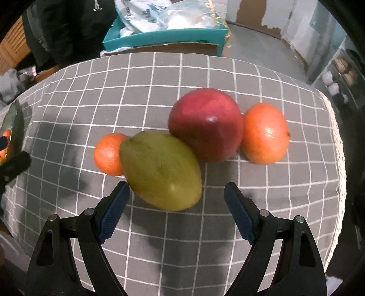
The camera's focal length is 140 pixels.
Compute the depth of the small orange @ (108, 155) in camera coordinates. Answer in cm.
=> approx. 12.3 cm
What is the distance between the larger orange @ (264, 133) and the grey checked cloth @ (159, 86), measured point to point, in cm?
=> approx. 14.7 cm
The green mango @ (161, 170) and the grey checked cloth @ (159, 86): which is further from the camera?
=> the grey checked cloth
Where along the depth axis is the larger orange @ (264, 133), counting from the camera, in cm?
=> approx. 11.3 cm
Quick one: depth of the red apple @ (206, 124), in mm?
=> approx. 106 mm
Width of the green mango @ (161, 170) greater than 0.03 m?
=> yes
